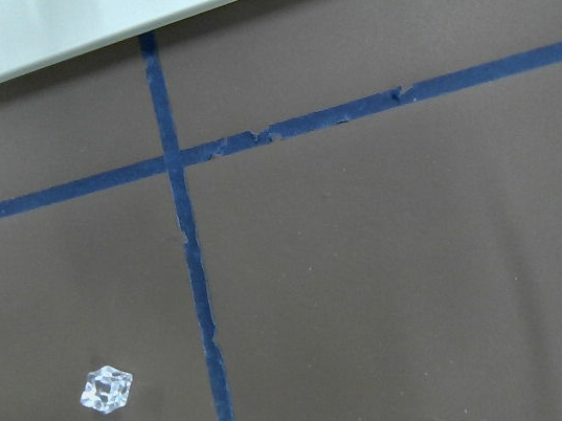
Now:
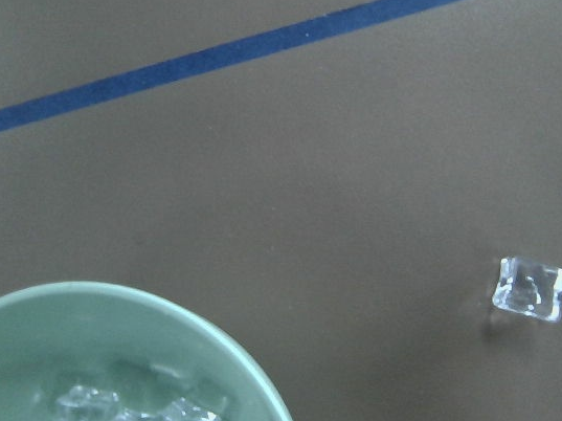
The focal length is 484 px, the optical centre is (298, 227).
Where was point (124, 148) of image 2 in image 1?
out of view
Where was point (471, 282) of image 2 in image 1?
[88, 379]
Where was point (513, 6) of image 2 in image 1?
[122, 199]
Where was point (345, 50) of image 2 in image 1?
[24, 223]
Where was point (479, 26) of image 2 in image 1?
[102, 211]
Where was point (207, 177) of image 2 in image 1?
out of view
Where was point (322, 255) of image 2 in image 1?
[7, 358]
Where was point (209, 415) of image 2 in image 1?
out of view
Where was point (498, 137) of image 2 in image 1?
[108, 286]
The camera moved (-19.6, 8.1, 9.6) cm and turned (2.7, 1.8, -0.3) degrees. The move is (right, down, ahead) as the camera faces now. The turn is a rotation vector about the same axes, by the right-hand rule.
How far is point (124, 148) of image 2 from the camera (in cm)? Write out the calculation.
In image 1: out of view, so can't triangulate
Estimated depth ≈ 20.3 cm
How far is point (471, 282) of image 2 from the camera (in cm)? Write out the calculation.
In image 1: (88, 379)
Lens distortion: small
With the camera's turn undone = (88, 379) rotated by (-2.7, -1.8, 0.3) degrees = (65, 406)
Parallax in x = 65 - 471 = -406 px
Pixels from centre = 65 - 298 = -233 px
Depth = (focal length · move right - pixels from centre · move ahead) / parallax = (484 · (-19.6) - (-233) · 9.6) / (-406) = (-9486.4 - (-2236.8)) / (-406) = -7249.6 / (-406) = 17.9 cm
